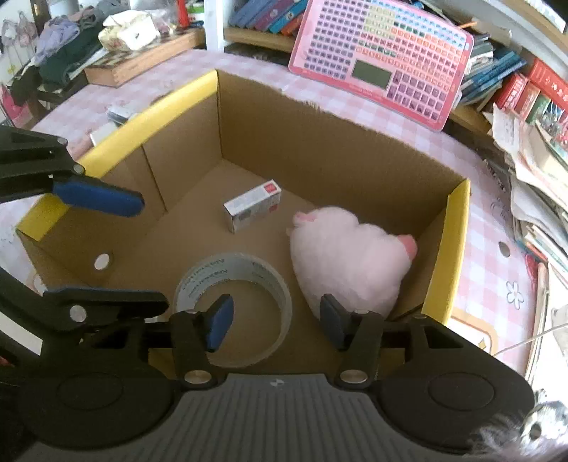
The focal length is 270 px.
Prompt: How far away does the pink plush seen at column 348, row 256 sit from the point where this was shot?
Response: 17.7 cm.

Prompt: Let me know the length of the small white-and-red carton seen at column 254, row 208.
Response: 5.7 cm.

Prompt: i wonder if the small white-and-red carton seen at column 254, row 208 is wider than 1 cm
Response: Yep.

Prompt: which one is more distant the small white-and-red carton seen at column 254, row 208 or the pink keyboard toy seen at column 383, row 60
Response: The pink keyboard toy.

